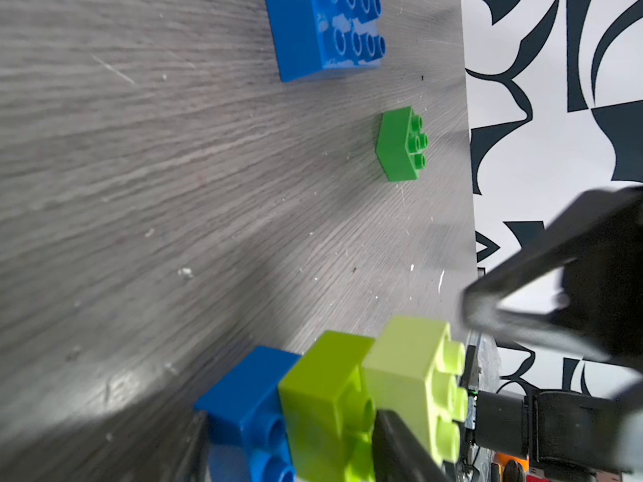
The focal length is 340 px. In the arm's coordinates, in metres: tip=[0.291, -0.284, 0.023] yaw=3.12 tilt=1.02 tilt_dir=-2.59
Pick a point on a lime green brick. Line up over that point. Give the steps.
Lime green brick: at (328, 406)
Going straight down, the gripper lands at: (280, 432)
Gap right in the image: about -0.005 m, after correcting for the viewing angle (in raw pixels, the point is right of the landing spot)
Gap up in the image: about 0.013 m
Image right, in the arm's axes = (cos(yaw), sin(yaw)) = (cos(3.12), sin(3.12)) = (-1.000, 0.022)
Image up, in the arm's axes = (-sin(yaw), cos(yaw)) = (-0.022, -1.000)
Move = gap right * image right + gap up * image up = -0.005 * (-1.000, 0.022) + 0.013 * (-0.022, -1.000) = (0.005, -0.013) m
Target = tip + move = (0.291, -0.284) + (0.005, -0.013) = (0.296, -0.297) m
Distance to move = sqrt(0.005^2 + (-0.013)^2) = 0.014 m
Lined up before the move (within 0.02 m)? 0.014 < 0.02, so yes
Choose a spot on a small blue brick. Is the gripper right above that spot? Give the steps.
Small blue brick: at (250, 461)
Going straight down, the gripper lands at: (280, 432)
Gap right in the image: about -0.017 m
Gap up in the image: about 0.002 m
Image right, in the arm's axes = (cos(yaw), sin(yaw)) = (cos(3.12), sin(3.12)) = (-1.000, 0.022)
Image up, in the arm's axes = (-sin(yaw), cos(yaw)) = (-0.022, -1.000)
Move = gap right * image right + gap up * image up = -0.017 * (-1.000, 0.022) + 0.002 * (-0.022, -1.000) = (0.017, -0.002) m
Target = tip + move = (0.291, -0.284) + (0.017, -0.002) = (0.308, -0.286) m
Distance to move = sqrt(0.017^2 + (-0.002)^2) = 0.017 m
Lined up (within 0.02 m)? 0.017 < 0.02, so yes
